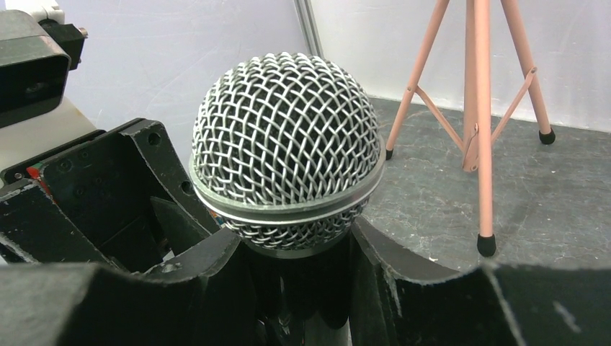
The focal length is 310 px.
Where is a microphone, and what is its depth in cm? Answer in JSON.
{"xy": [287, 160], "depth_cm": 7.0}
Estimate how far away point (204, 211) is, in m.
0.18
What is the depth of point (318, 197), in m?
0.07
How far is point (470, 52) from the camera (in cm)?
35.6
